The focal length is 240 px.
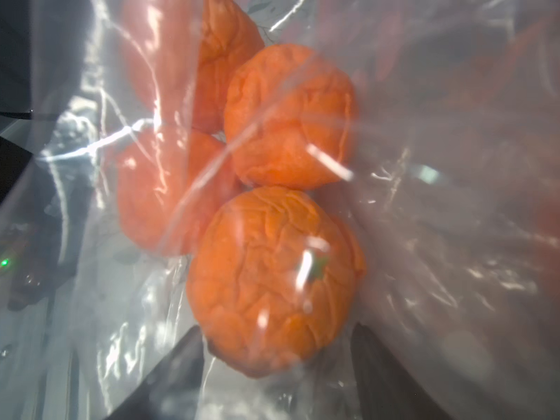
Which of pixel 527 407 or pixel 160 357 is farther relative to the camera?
pixel 160 357

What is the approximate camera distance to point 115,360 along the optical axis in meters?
0.15

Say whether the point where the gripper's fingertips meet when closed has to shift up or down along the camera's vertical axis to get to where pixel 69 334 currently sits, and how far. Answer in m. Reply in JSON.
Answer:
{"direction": "down", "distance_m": 0.036}

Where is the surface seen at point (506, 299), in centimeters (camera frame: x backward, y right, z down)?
(-9.6, 9.3, 3.4)

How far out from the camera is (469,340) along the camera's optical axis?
0.313 ft

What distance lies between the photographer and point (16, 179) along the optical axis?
0.21 metres

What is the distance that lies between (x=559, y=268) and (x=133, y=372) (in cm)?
21.9

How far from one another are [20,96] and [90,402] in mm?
533

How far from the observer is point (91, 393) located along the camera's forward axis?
149 millimetres

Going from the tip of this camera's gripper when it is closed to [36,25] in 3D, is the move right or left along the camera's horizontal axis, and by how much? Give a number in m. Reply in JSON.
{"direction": "left", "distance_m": 0.385}

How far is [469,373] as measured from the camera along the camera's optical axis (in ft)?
0.30

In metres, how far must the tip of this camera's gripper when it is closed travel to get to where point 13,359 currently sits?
0.23

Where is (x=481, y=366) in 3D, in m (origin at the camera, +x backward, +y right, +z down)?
(-0.091, 0.078, 0.056)

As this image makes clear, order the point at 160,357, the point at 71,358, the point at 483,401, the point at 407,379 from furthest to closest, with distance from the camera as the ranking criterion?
the point at 71,358 > the point at 160,357 > the point at 483,401 > the point at 407,379

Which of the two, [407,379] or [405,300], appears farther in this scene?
[405,300]

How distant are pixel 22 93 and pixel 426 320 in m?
0.66

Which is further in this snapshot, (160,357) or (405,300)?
(160,357)

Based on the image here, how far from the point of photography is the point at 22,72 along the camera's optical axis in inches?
15.80

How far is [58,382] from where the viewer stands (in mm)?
161

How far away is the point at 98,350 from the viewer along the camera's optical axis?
0.16 m

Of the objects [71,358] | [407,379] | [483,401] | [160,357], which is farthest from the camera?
[71,358]

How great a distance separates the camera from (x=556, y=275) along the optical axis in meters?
0.09

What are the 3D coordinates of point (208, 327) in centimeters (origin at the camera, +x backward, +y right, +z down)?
(-7.5, -2.2, 3.4)

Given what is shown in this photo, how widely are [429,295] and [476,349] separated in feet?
0.07

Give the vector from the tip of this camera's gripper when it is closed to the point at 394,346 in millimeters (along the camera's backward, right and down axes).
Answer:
(-7, 49, 6)

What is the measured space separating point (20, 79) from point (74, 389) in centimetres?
51.4

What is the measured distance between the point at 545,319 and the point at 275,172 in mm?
117
